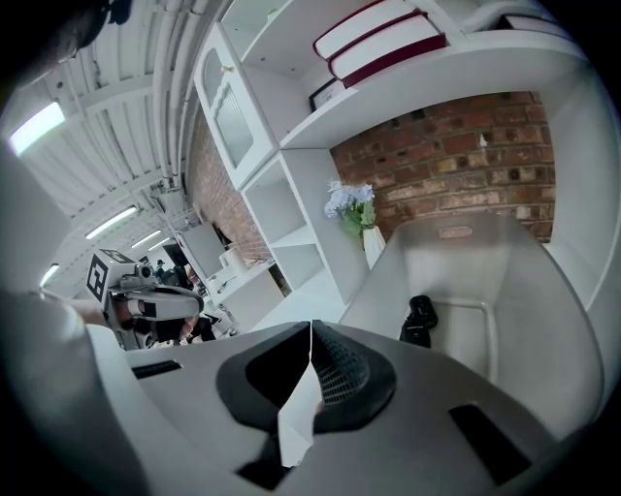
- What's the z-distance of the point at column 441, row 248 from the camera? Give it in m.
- Estimated at 0.282m.
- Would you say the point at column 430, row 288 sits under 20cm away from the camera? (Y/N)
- N
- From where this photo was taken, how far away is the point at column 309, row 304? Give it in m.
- Around 0.561m.
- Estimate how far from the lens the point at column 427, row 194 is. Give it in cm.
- Depth: 39.7cm.
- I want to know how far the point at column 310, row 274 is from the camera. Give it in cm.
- Roughly 74.3cm from the viewpoint.
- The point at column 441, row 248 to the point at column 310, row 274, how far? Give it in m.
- Roughly 0.572m in a straight line.
